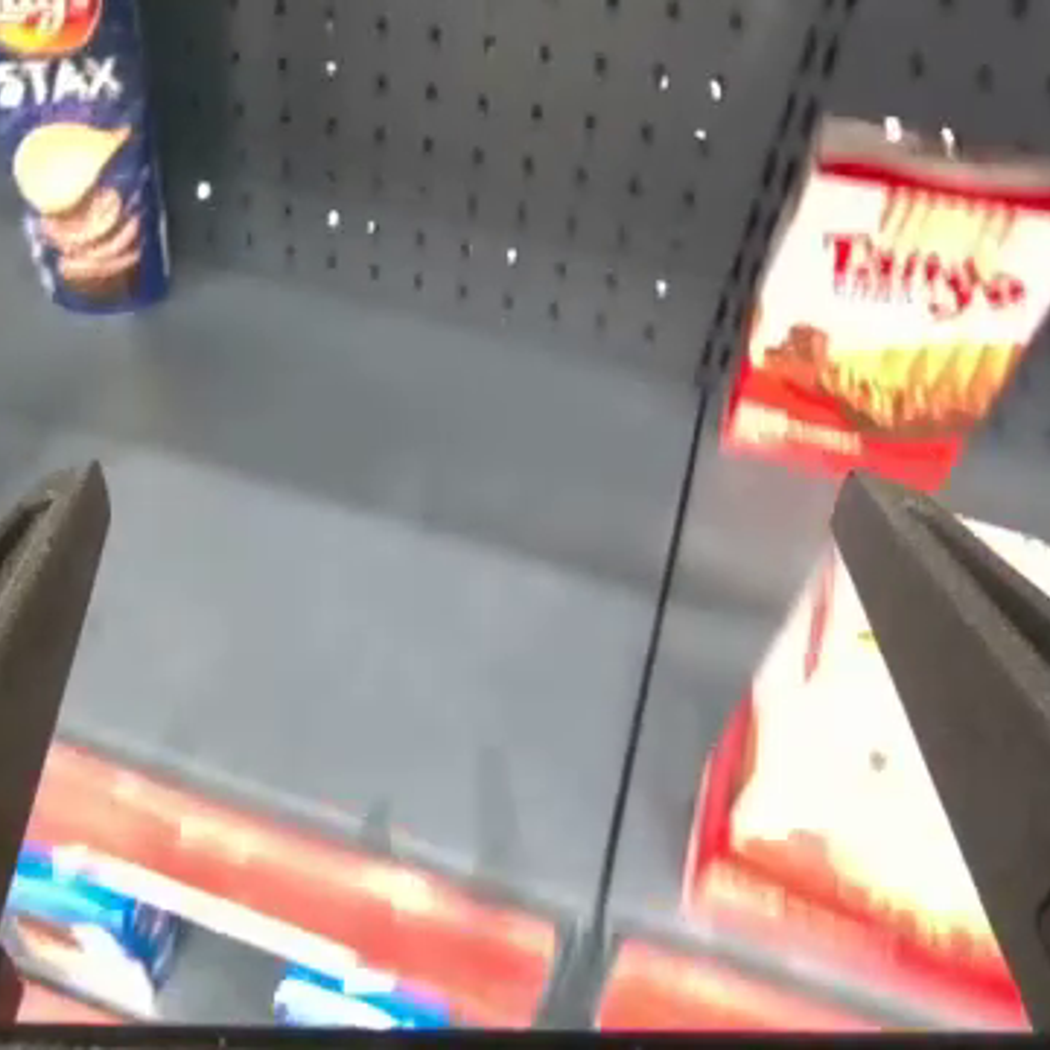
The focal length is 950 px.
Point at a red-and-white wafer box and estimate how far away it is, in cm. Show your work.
Location: (908, 296)
Edges: (765, 270), (1030, 338)
Size in the image = √((1030 − 765)² + (338 − 270)²) = 274 px
Actual size ≈ 11.7 cm
Depth = focal length × actual size / size in the image = 950 × 11.7 / 274 = 40.6 cm
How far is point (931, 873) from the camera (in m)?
0.250
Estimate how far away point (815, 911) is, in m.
0.283
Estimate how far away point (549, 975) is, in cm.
30.7
